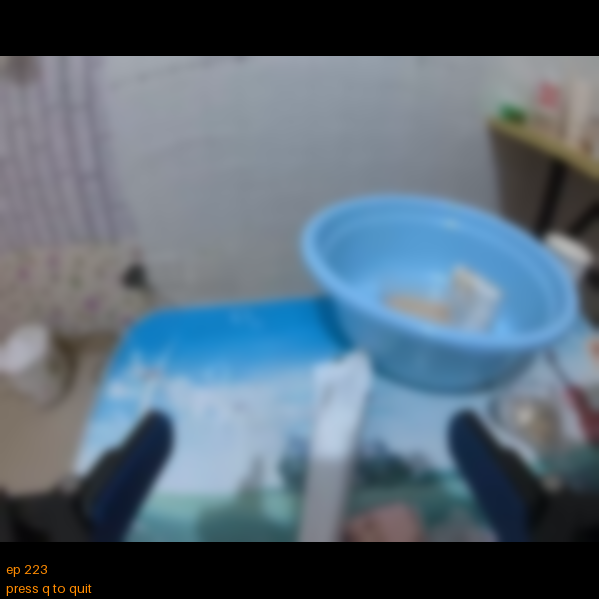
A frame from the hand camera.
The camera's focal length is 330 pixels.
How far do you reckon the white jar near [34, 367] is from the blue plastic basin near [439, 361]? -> 1.092 metres
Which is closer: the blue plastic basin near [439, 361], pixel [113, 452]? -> pixel [113, 452]
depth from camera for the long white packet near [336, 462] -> 0.195 metres
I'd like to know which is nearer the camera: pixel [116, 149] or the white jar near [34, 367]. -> pixel [116, 149]
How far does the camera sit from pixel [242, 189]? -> 0.739 metres
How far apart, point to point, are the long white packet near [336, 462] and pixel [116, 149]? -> 0.808 metres
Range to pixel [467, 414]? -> 0.092 metres
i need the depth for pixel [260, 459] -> 0.216 metres
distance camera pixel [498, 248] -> 0.325 metres
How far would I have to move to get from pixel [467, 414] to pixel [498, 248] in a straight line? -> 0.306 metres
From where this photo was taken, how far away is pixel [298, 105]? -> 0.620 metres
